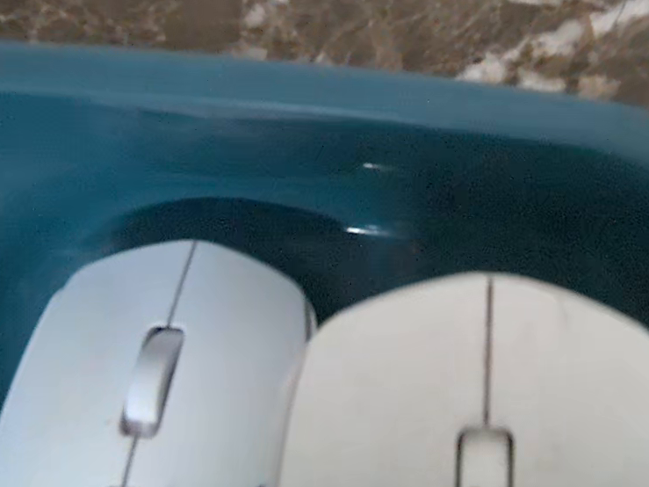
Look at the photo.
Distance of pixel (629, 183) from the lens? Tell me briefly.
Somewhere near 6.8 cm.
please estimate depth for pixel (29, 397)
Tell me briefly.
Maybe 12.2 cm.
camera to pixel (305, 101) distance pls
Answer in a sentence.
Its depth is about 7.3 cm.
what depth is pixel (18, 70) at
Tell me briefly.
Somewhere near 8.1 cm.
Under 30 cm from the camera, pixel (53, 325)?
yes
